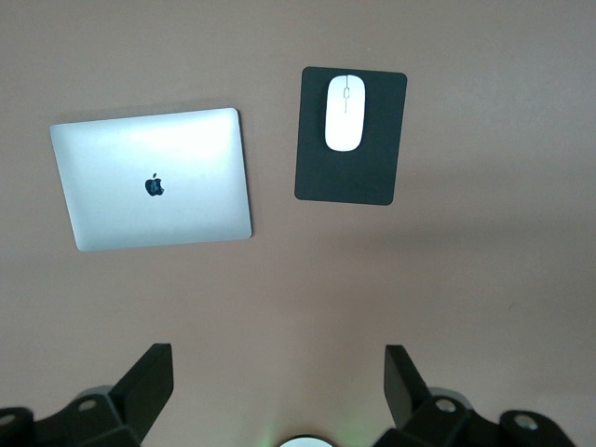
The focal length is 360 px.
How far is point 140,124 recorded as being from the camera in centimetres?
57.2

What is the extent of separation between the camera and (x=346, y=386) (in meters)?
0.686

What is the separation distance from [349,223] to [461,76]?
0.289 meters

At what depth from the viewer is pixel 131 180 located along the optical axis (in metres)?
0.592

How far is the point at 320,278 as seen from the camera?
637 mm

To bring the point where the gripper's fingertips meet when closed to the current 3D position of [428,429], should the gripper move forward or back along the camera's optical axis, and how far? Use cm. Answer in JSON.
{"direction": "back", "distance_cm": 7.1}

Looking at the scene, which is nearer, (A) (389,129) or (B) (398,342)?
(A) (389,129)

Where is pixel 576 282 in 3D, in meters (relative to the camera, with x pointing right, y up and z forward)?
(0.490, -0.098, 0.635)

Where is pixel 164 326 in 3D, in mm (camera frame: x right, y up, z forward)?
(-251, -182, 660)

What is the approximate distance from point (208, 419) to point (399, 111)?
670 mm

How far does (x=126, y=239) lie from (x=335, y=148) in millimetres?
387

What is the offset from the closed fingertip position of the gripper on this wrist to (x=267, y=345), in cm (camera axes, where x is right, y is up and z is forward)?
(-5.1, -15.5, 50.3)

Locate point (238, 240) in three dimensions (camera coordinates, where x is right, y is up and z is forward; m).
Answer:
(-0.107, -0.023, 0.622)

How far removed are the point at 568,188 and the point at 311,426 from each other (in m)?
0.634

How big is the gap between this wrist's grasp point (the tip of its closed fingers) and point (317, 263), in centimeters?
46.8

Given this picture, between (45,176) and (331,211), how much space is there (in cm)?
48.5

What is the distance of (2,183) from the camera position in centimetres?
60.2

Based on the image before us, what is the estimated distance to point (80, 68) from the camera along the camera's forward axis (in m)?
0.561

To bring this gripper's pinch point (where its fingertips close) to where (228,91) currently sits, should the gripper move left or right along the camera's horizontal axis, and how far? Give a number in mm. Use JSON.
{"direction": "left", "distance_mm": 104}

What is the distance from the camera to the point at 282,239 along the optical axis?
0.622 m

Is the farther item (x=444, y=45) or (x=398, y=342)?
(x=398, y=342)

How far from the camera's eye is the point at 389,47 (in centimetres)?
55.1

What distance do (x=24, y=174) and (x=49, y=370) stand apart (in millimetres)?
371

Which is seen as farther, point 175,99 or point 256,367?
point 256,367

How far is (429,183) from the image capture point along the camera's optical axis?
59.8 cm
